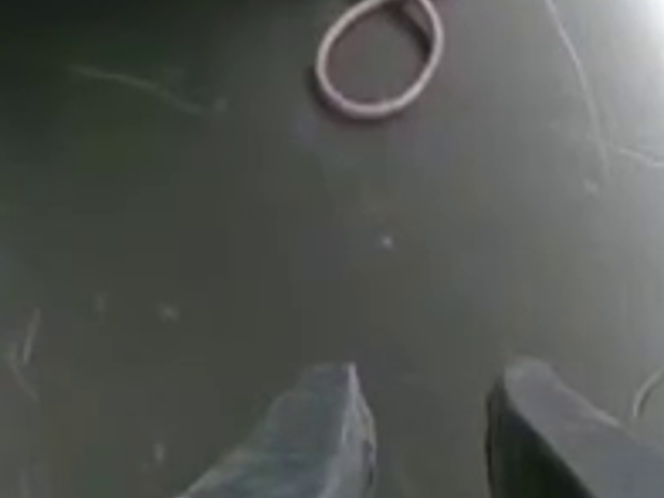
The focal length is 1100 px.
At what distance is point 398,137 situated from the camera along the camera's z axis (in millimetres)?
258

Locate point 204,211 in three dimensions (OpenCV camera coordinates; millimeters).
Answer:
(-27, -8, 239)

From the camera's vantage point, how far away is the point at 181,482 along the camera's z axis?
0.695 feet

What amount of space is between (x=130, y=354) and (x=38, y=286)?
23mm

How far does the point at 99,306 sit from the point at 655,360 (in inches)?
4.81

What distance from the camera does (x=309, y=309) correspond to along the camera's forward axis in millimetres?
234

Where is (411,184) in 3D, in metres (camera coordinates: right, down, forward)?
(0.018, -0.015, 0.253)

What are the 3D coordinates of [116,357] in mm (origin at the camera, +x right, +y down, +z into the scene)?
(-43, 22, 220)

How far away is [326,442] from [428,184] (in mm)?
173

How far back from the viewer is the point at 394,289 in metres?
0.240

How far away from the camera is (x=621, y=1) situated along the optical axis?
29.3 cm

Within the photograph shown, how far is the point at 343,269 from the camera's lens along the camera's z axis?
0.240 metres

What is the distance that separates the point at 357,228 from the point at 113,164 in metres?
0.055

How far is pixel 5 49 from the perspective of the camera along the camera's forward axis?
246 millimetres

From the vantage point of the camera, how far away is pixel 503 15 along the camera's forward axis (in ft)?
0.925

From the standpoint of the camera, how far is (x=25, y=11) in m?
0.252

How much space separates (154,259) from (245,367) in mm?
30

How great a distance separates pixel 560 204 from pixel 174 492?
0.112 metres
